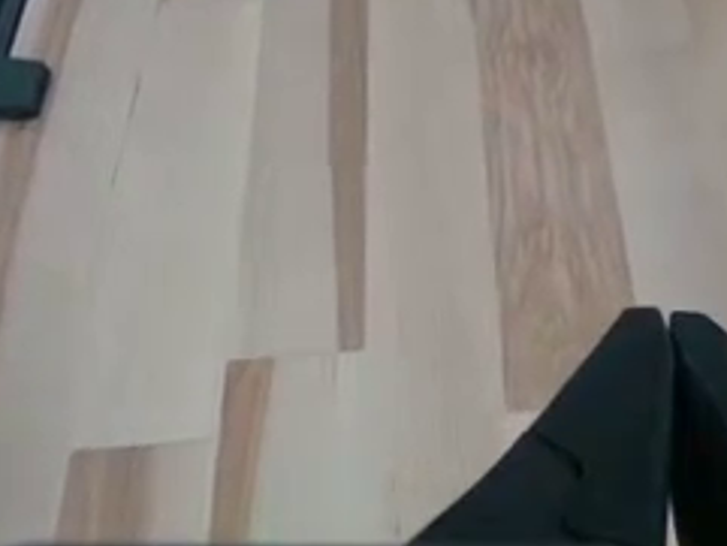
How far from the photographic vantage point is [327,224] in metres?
0.359

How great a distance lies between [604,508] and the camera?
2.48 inches

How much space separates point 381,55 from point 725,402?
341 millimetres

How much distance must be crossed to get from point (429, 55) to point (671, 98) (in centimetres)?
10.0

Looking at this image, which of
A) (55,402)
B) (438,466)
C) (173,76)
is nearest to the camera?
(438,466)

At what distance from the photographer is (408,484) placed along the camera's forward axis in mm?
303

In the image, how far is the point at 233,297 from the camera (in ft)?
1.141

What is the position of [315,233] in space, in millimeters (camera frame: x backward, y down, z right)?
(-358, -14, -15)

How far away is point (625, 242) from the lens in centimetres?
33.7

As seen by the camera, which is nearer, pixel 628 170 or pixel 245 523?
pixel 245 523

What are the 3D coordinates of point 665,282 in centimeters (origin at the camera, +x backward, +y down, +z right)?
(-32.6, 0.4, 10.3)

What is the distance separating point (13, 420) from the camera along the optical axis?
0.335 metres

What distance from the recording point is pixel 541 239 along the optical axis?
0.343 m

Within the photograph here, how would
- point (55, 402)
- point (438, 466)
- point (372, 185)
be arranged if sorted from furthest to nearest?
point (372, 185)
point (55, 402)
point (438, 466)

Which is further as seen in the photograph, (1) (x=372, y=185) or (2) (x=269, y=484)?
(1) (x=372, y=185)

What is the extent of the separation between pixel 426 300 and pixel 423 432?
47mm

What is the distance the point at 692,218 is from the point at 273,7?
20.1 cm

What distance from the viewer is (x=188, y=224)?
367 mm

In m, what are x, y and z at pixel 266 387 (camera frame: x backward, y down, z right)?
(-0.328, 0.036, -0.028)

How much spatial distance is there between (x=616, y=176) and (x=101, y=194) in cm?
18.7

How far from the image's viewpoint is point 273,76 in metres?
0.403

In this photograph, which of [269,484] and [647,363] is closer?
[647,363]
